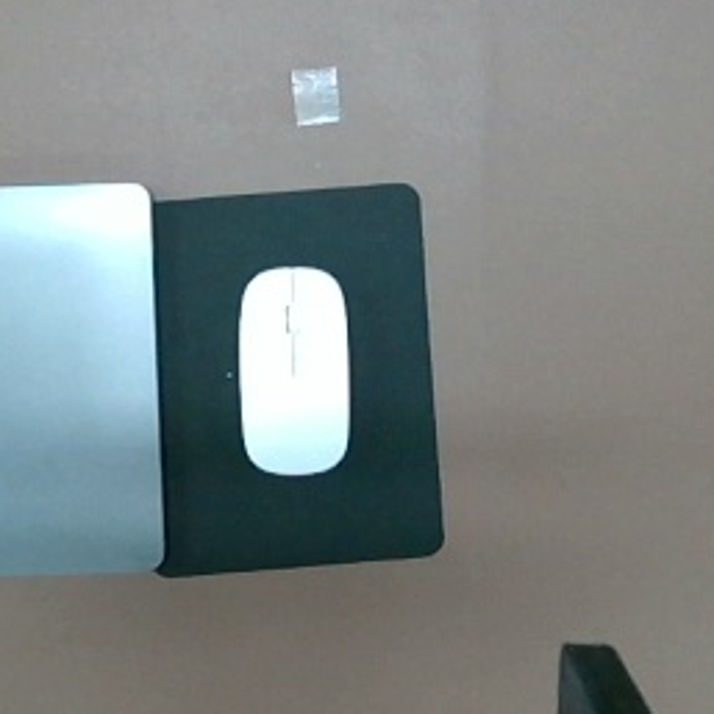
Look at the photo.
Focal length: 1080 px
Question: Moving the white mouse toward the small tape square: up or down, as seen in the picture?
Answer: Up

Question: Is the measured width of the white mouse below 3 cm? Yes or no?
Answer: No

